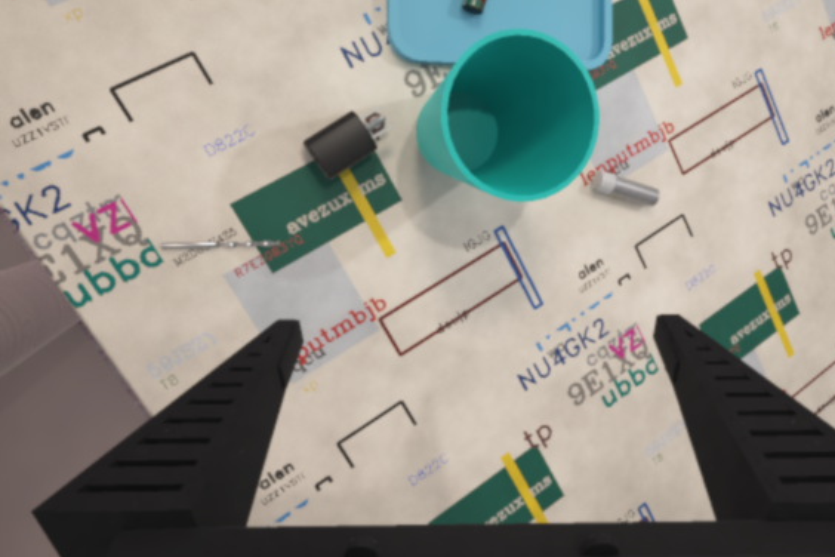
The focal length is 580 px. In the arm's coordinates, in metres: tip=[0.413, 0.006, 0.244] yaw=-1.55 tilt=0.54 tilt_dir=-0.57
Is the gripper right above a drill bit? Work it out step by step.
Drill bit: at (215, 245)
Spot straight below the gripper: (356, 233)
Error right in the image ≈ -0.082 m
Error up in the image ≈ -0.002 m
Image right, in the arm's axes = (cos(yaw), sin(yaw)) = (cos(-1.55), sin(-1.55)) = (0.021, -1.000)
Image up, in the arm's axes = (-sin(yaw), cos(yaw)) = (1.000, 0.021)
Move = error right × image right + error up × image up = -0.082 × (0.021, -1.000) + (-0.002) × (1.000, 0.021) = (-0.004, 0.082) m
New position = tip + move = (0.413, 0.006) + (-0.004, 0.082) = (0.409, 0.088) m
Length of the move = √((-0.004)² + 0.082²) = 0.082 m
Lined up (within 0.02 m)? 0.082 ≥ 0.02, so no
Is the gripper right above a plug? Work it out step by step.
Plug: at (344, 142)
Spot straight below the gripper: (356, 233)
Error right in the image ≈ -0.008 m
Error up in the image ≈ 0.056 m
Image right, in the arm's axes = (cos(yaw), sin(yaw)) = (cos(-1.55), sin(-1.55)) = (0.021, -1.000)
Image up, in the arm's axes = (-sin(yaw), cos(yaw)) = (1.000, 0.021)
Move = error right × image right + error up × image up = -0.008 × (0.021, -1.000) + 0.056 × (1.000, 0.021) = (0.056, 0.009) m
New position = tip + move = (0.413, 0.006) + (0.056, 0.009) = (0.469, 0.015) m
Length of the move = √(0.056² + 0.009²) = 0.057 m
Lined up (within 0.02 m)? 0.057 ≥ 0.02, so no
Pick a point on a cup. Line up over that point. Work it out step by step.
Cup: at (512, 117)
Spot straight below the gripper: (356, 233)
Error right in the image ≈ 0.099 m
Error up in the image ≈ 0.072 m
Image right, in the arm's axes = (cos(yaw), sin(yaw)) = (cos(-1.55), sin(-1.55)) = (0.021, -1.000)
Image up, in the arm's axes = (-sin(yaw), cos(yaw)) = (1.000, 0.021)
Move = error right × image right + error up × image up = 0.099 × (0.021, -1.000) + 0.072 × (1.000, 0.021) = (0.074, -0.097) m
New position = tip + move = (0.413, 0.006) + (0.074, -0.097) = (0.487, -0.091) m
Length of the move = √(0.074² + (-0.097)²) = 0.122 m
Lined up already (within 0.02 m)? 0.122 ≥ 0.02, so no
